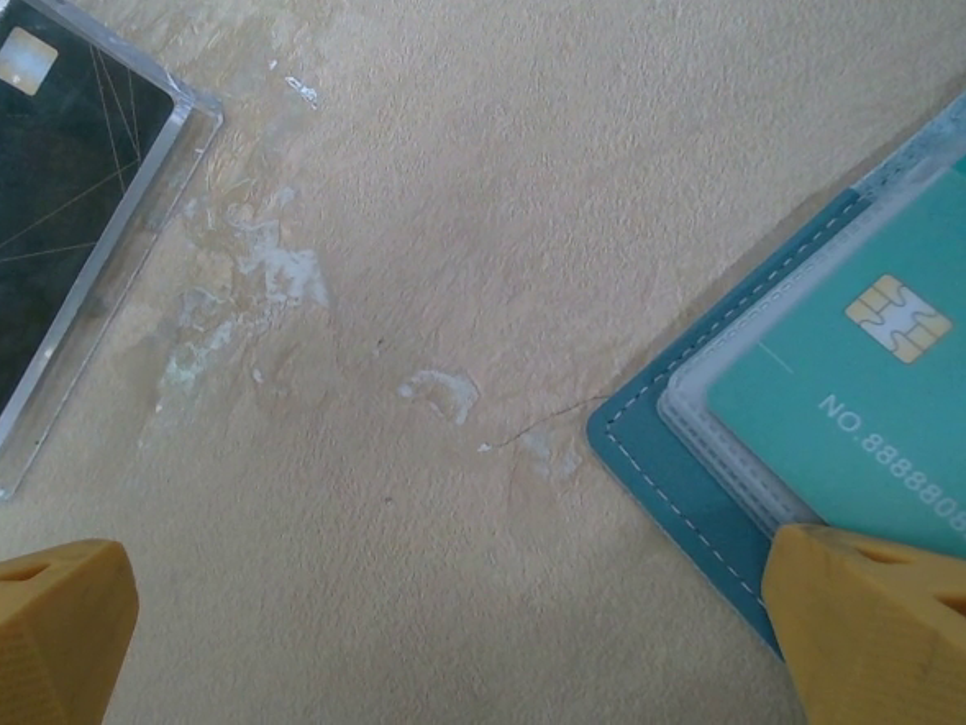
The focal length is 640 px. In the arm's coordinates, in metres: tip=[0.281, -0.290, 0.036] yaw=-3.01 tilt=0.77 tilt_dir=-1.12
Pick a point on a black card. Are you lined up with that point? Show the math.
Black card: pixel (18, 217)
Where the gripper would land, going straight down: (475, 551)
Offset right in the picture: about -0.091 m
Offset up in the picture: about 0.065 m
Picture right, in the arm's axes = (cos(yaw), sin(yaw)) = (cos(-3.01), sin(-3.01)) = (-0.991, -0.131)
Picture up, in the arm's axes = (-sin(yaw), cos(yaw)) = (0.131, -0.991)
Move = offset right * picture right + offset up * picture up = -0.091 * (-0.991, -0.131) + 0.065 * (0.131, -0.991) = (0.099, -0.052) m
Goal = tip + move = (0.281, -0.290) + (0.099, -0.052) = (0.380, -0.342) m
Distance to move = sqrt(0.099^2 + (-0.052)^2) = 0.112 m
Lined up (within 0.02 m)? 0.112 >= 0.02, so no
